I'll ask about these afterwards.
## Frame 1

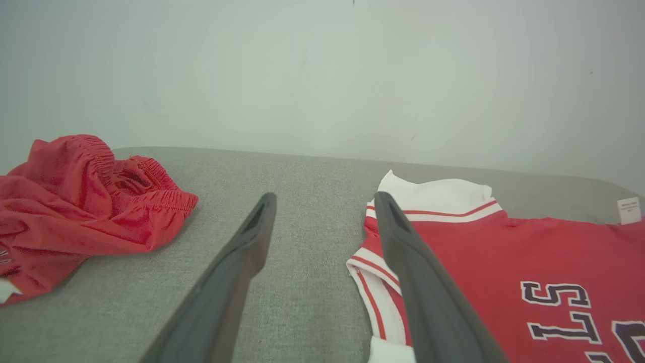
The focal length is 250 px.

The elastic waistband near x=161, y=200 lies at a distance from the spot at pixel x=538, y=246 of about 15.3 in.
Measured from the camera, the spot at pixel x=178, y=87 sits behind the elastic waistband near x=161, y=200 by 10.8 in.
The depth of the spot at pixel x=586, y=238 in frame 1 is 10.7 in.
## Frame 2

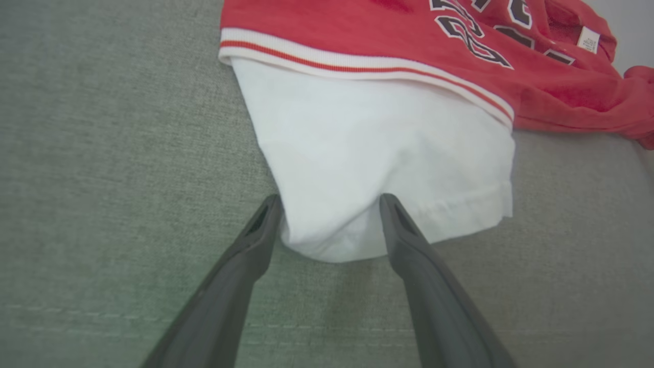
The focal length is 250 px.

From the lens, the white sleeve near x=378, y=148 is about 4.7 in away.
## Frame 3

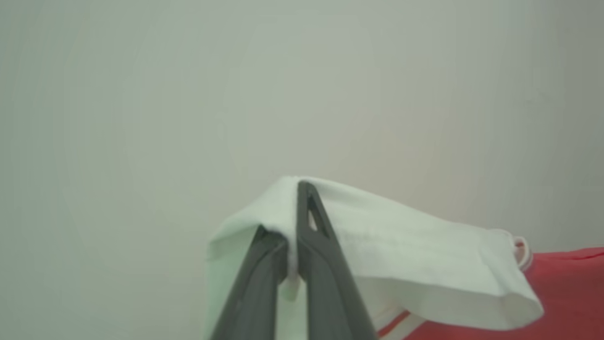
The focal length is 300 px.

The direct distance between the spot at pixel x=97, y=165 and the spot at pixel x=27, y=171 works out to 2.6 in.
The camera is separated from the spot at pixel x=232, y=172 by 13.3 in.
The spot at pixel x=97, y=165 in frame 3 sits 11.6 in from the camera.
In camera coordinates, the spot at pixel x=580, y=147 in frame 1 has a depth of 24.3 in.
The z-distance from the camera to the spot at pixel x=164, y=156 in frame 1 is 14.8 in.
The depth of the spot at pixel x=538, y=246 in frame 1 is 10.2 in.
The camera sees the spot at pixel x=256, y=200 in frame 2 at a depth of 4.1 in.
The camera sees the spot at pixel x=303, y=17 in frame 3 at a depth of 13.8 in.
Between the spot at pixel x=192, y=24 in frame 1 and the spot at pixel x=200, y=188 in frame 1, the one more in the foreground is the spot at pixel x=200, y=188 in frame 1.
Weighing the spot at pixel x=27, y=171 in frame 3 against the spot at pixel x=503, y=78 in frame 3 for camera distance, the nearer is the spot at pixel x=27, y=171 in frame 3.
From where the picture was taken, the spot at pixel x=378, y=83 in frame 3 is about 15.2 in away.
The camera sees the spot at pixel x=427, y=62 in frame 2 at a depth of 5.5 in.
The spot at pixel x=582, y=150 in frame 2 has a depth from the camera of 7.4 in.
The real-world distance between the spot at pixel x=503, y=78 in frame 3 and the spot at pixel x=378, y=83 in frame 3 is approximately 7.8 in.
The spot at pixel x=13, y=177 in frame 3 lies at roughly 10.7 in from the camera.
